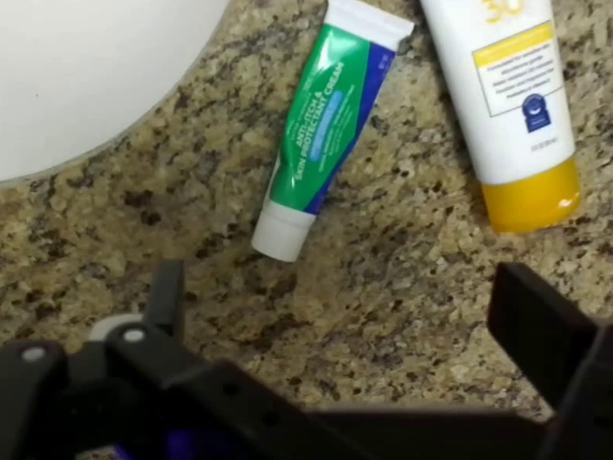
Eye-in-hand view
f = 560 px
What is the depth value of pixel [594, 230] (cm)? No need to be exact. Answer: 32cm, roughly.
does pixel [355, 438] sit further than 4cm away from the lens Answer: yep
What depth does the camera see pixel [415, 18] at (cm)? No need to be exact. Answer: Somewhere near 25cm.
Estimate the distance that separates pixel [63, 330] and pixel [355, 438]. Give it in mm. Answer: It comes to 223mm.
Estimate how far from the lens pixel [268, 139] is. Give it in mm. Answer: It's about 257mm away.
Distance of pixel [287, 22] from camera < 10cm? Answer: nope
